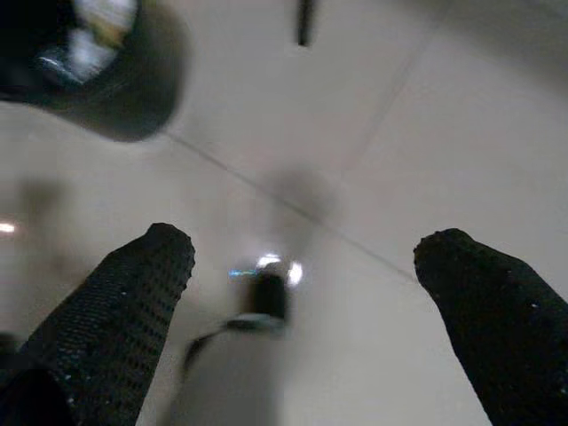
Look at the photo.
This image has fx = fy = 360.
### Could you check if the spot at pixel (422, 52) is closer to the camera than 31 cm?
No

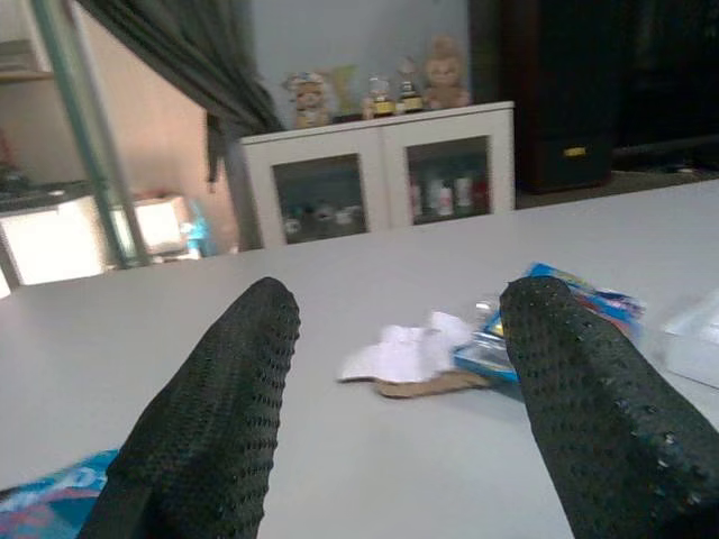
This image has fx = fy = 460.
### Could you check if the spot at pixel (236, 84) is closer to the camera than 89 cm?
No

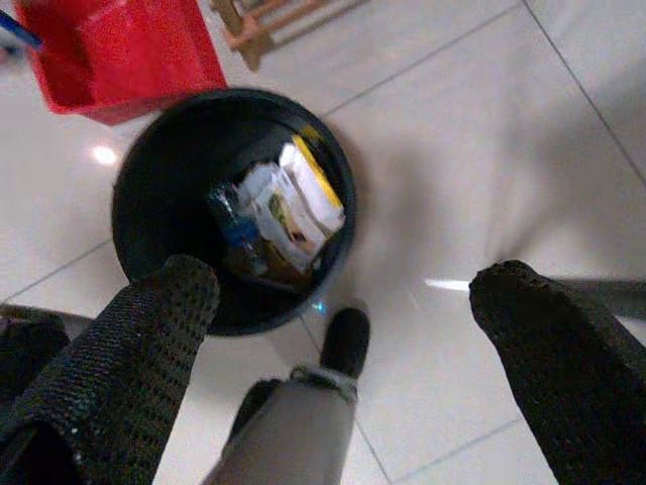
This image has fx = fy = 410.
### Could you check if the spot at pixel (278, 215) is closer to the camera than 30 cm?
No

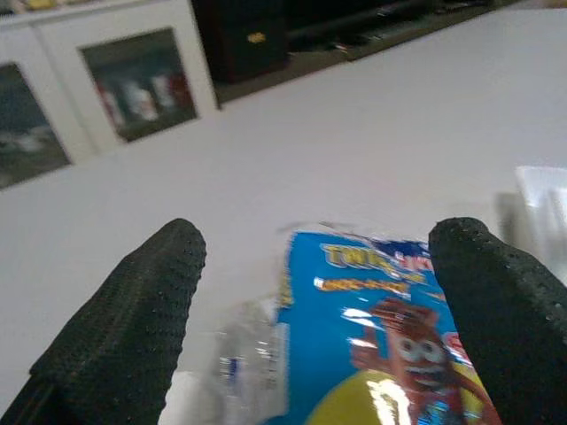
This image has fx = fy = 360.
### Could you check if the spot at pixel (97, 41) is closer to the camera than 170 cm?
Yes

